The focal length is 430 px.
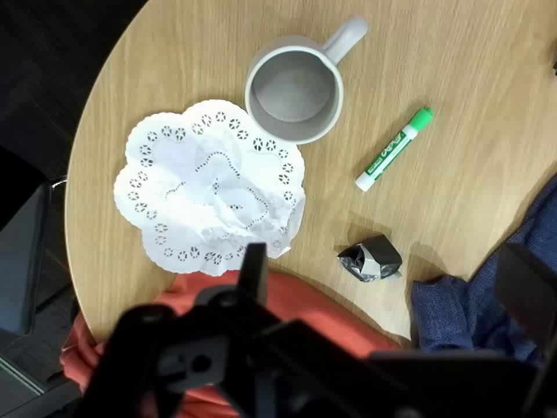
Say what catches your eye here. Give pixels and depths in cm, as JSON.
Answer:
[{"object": "white lacy doily", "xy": [209, 192], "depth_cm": 51.2}, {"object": "mug", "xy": [292, 90], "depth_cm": 46.5}]

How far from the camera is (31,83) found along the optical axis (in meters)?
1.24

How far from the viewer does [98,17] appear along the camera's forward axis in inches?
45.57

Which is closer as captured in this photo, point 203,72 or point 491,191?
point 203,72

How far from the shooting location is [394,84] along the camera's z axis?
46.6 centimetres

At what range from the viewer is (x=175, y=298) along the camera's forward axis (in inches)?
22.04

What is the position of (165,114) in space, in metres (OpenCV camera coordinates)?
(-0.127, -0.107, 0.488)

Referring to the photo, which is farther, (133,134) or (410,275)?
(410,275)

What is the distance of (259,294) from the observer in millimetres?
128

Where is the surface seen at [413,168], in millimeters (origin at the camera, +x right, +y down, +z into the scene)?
(162, -48, 503)

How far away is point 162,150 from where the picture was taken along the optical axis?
1.634 feet

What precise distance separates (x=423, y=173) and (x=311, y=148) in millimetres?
139

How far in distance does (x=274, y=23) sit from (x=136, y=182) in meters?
0.24

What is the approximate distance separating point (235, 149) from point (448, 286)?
315 millimetres

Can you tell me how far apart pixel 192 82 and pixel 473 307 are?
0.45 metres

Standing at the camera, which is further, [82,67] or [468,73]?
[82,67]

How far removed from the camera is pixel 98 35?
1.18m

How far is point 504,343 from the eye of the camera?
21.47 inches
